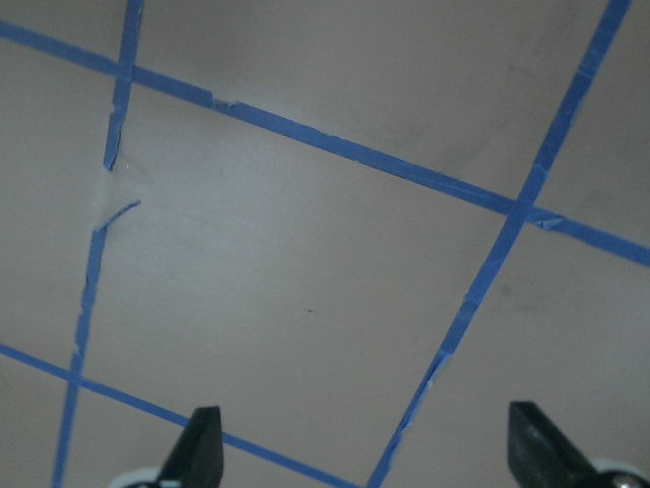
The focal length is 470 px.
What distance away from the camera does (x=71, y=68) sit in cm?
28.4

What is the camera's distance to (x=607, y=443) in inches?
12.44

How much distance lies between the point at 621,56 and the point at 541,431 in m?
0.206

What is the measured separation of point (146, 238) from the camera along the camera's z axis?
0.316m

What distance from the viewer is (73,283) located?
33.7cm

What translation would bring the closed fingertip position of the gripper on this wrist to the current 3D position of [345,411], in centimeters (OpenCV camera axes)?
(0.0, 6.3, 18.0)

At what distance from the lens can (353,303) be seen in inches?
12.17

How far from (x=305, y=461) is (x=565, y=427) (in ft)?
0.619

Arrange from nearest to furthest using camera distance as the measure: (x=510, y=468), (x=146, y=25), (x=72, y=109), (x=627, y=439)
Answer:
(x=510, y=468) < (x=146, y=25) < (x=72, y=109) < (x=627, y=439)

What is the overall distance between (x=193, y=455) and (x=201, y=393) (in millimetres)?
255

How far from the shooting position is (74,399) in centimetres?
37.5

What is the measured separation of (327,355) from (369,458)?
0.092 metres

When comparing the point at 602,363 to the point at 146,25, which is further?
the point at 602,363

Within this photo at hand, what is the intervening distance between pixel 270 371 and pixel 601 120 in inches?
10.27

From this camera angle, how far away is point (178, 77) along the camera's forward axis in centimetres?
27.6

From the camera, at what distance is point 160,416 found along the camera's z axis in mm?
367

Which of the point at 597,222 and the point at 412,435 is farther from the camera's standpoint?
the point at 412,435

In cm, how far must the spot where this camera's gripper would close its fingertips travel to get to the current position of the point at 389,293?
14.8

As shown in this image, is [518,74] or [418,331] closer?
[518,74]

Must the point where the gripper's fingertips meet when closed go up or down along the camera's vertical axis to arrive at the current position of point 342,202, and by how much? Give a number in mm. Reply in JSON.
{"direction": "up", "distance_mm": 83}

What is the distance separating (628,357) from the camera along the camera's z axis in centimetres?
29.3

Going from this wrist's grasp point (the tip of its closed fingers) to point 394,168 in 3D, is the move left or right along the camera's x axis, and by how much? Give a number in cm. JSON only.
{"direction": "right", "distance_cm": 2.6}

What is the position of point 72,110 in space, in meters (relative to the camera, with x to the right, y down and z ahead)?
(-0.162, -0.082, 0.293)

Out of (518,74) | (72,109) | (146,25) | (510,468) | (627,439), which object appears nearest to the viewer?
(510,468)

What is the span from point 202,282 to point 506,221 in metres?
0.200

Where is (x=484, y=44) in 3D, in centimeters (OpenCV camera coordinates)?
(8.1, -10.3, 24.6)

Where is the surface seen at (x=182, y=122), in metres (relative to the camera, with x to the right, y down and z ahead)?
(-0.090, -0.072, 0.285)
